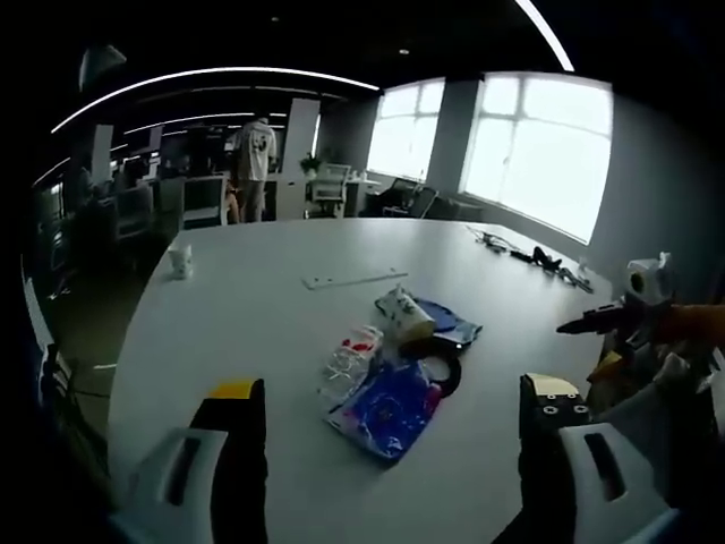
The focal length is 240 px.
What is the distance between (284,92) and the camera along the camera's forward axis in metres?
3.634

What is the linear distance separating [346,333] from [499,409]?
29.4cm

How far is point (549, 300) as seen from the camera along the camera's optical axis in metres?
0.695

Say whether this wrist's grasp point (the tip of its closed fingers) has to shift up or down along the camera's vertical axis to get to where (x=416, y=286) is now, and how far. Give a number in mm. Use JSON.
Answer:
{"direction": "up", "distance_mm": 32}

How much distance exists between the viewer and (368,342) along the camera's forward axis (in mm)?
331

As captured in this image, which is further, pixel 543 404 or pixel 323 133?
pixel 323 133

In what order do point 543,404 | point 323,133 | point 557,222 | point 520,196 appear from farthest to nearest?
point 323,133 → point 520,196 → point 557,222 → point 543,404

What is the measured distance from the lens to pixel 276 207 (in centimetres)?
281.6

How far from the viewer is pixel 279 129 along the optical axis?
4.622 meters

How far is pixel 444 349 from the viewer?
1.330ft

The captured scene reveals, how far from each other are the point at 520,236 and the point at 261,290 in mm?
1852

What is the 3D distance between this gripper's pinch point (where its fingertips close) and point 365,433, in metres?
0.160

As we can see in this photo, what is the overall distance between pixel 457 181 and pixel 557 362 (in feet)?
9.179

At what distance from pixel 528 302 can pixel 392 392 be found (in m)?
0.584

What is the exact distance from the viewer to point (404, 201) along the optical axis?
2675 millimetres

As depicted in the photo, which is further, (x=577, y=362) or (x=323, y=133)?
(x=323, y=133)

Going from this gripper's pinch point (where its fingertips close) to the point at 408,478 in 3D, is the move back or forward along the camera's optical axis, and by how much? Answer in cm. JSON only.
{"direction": "forward", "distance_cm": 7.7}

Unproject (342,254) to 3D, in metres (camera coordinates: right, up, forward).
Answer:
(-0.132, 0.077, 0.739)

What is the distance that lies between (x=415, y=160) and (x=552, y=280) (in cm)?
306.2

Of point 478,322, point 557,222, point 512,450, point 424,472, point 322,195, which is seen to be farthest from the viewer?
point 322,195

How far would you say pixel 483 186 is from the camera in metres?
2.535

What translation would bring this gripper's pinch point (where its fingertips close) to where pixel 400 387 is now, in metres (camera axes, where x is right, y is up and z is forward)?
(0.023, -0.092, 0.170)

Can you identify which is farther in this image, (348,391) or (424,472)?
(348,391)

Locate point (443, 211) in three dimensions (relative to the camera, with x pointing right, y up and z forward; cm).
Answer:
(63.9, 74.1, 249.9)

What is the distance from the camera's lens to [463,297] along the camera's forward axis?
2.025ft

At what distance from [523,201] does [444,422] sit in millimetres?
2567

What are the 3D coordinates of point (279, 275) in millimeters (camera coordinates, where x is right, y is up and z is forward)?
(-265, 8, 559)
